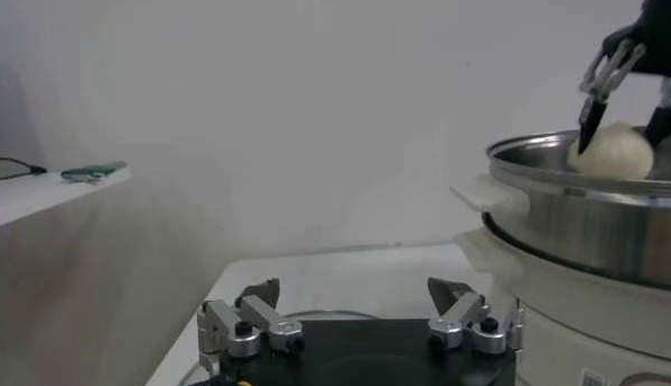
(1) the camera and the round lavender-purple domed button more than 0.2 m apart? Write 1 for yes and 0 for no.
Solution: I can't tell, because I don't see any round lavender-purple domed button.
